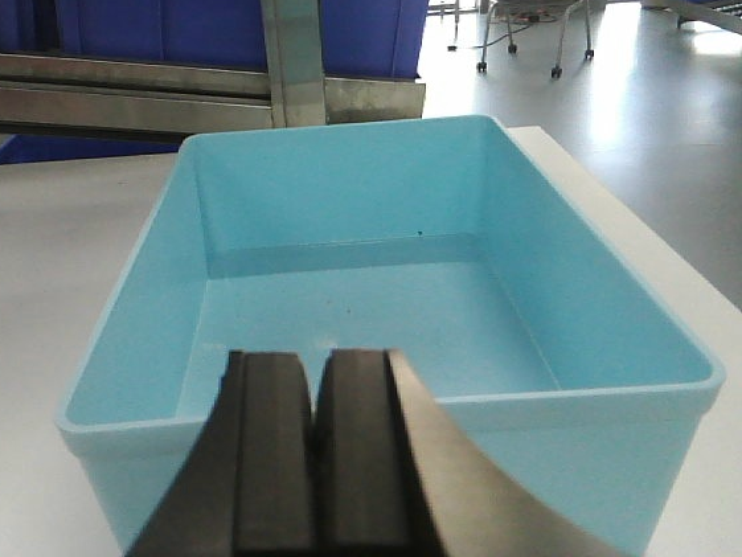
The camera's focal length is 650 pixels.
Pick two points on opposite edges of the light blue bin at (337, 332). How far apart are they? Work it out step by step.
Actual size ≈ 25.0 cm
Edge pixels: (97, 329), (704, 337)
Apparent size = √((704 - 97)² + (337 - 329)²) = 607 px
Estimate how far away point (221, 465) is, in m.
0.082
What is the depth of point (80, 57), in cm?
78.7
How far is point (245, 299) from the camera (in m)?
0.490
